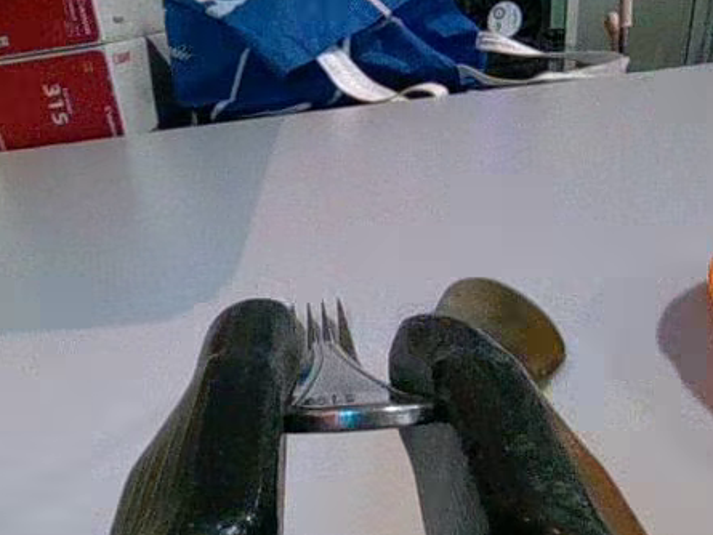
From this vantage point, how far off is the blue bag at (329, 32)? Round it. Reply in plain English. Answer: Maybe 72 cm.
In this photo, does the surface at (523, 340) lie less than 10 cm from the point the shot was taken from? Yes or no? Answer: no
For this image, determine the depth of the surface at (558, 338). Round it. Reply in plain English. Answer: 22 cm.
